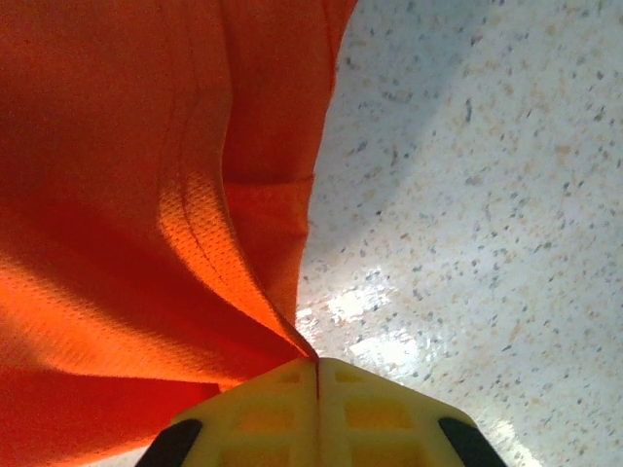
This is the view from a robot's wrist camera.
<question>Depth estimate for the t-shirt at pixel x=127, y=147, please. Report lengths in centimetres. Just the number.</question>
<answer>11.3</answer>
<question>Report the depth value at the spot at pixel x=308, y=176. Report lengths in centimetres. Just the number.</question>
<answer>12.7</answer>
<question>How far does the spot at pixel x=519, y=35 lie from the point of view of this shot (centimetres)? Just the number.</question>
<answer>13.5</answer>
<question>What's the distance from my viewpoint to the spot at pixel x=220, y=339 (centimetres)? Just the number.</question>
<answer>11.8</answer>
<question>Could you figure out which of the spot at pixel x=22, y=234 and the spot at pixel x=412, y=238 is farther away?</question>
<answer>spot at pixel x=412, y=238</answer>
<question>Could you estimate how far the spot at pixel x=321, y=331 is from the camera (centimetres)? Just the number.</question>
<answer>14.0</answer>
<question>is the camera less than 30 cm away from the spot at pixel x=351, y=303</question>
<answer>Yes.</answer>
